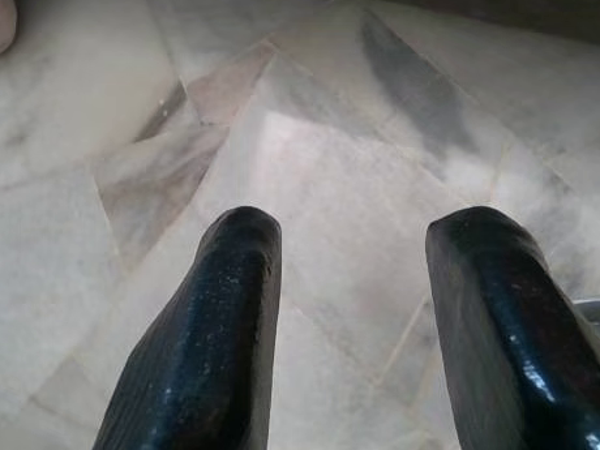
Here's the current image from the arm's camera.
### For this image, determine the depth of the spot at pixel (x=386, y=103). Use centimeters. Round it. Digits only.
66

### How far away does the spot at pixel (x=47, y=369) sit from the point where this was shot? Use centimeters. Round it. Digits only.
73

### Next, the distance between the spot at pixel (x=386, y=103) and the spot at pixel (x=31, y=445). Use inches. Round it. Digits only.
26

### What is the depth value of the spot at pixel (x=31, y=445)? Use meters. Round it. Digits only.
0.73

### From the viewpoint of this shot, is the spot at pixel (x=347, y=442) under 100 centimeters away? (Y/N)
Y

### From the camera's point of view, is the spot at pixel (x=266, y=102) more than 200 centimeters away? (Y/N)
N

